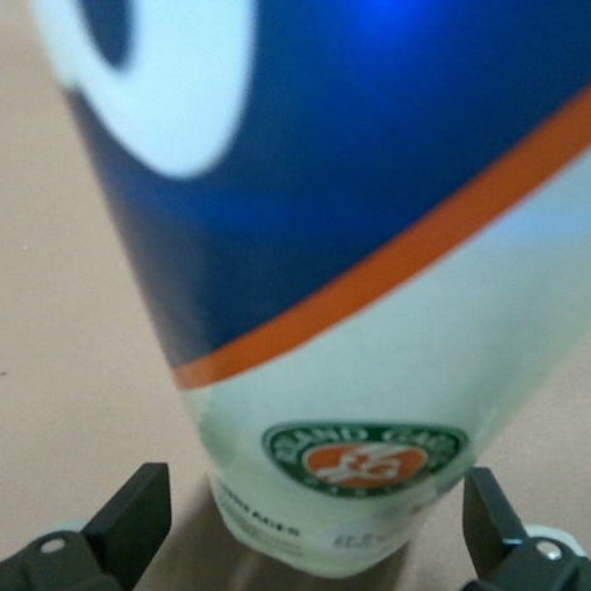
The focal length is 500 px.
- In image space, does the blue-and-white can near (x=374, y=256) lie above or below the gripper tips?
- Above.
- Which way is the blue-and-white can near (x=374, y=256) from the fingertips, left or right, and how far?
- Right 15 millimetres.
